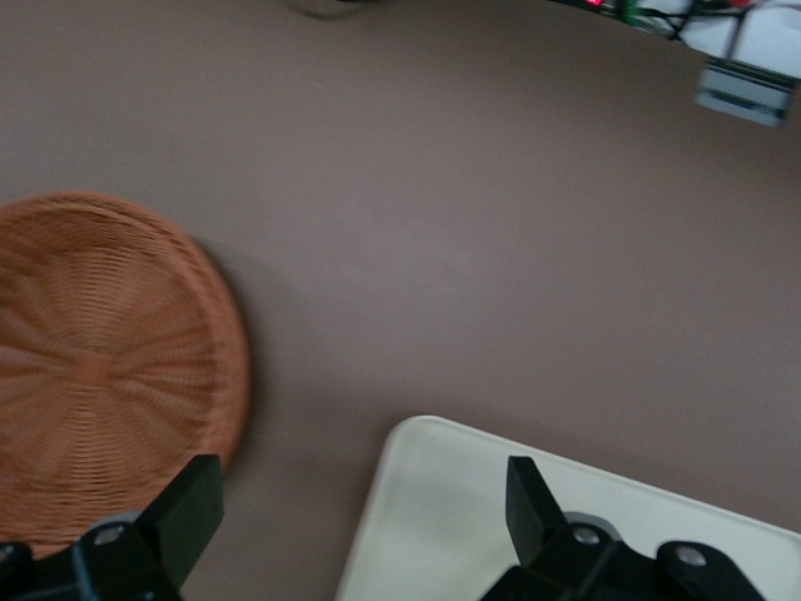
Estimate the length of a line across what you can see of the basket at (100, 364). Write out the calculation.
True span ≈ 25.4 cm
Edges: (125, 203), (125, 510)
Span in pixels = 510 - 203 = 307 px
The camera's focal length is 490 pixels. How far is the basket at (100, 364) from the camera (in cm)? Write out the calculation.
Depth = focal length * true span / span in pixels = 490 * 25.4 / 307 = 40.5 cm
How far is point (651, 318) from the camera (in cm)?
41.6
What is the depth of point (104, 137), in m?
0.44
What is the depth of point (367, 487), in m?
0.42
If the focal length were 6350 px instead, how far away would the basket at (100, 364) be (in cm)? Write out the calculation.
Depth = focal length * true span / span in pixels = 6350 * 25.4 / 307 = 525.4 cm
